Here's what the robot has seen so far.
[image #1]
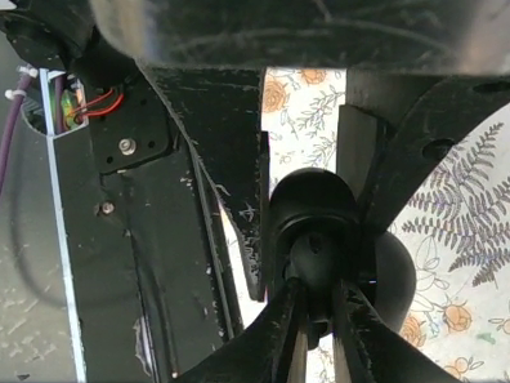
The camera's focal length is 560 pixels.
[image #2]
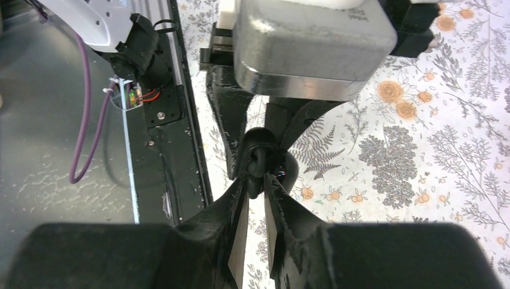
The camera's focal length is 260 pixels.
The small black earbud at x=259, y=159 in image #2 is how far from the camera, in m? roughly 0.175 metres
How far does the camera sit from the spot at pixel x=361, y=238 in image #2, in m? roughly 0.032 metres
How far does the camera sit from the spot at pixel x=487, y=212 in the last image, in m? roughly 0.374 metres
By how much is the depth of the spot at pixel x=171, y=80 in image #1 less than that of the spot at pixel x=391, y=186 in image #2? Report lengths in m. 0.303 metres
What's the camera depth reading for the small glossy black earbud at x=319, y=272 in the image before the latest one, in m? roughly 0.139 metres
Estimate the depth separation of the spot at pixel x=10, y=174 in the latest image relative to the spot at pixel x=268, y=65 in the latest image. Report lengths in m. roughly 0.445 metres
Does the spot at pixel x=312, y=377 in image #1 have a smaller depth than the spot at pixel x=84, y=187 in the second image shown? yes
